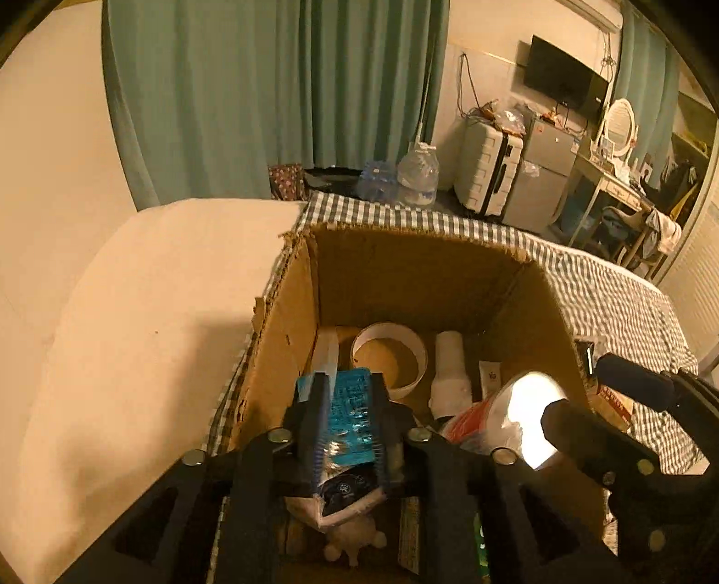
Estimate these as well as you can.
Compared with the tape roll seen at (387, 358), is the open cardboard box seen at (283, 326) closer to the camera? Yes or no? Yes
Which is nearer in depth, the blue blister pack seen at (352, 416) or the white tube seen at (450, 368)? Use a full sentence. Out of the blue blister pack seen at (352, 416) and the white tube seen at (450, 368), closest to the camera is the blue blister pack.
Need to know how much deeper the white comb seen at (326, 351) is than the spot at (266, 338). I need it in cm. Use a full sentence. Taking the spot at (266, 338) as the reference, the white comb seen at (326, 351) is farther away by 14.0 centimeters.
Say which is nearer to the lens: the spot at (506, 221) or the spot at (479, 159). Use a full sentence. Of the spot at (506, 221) and the spot at (479, 159), the one in front from the camera's view is the spot at (479, 159).
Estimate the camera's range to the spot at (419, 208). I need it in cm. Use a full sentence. The spot at (419, 208) lies at roughly 155.8 centimeters from the camera.
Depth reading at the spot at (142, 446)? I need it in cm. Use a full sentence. Looking through the camera, the spot at (142, 446) is about 20.1 centimeters away.
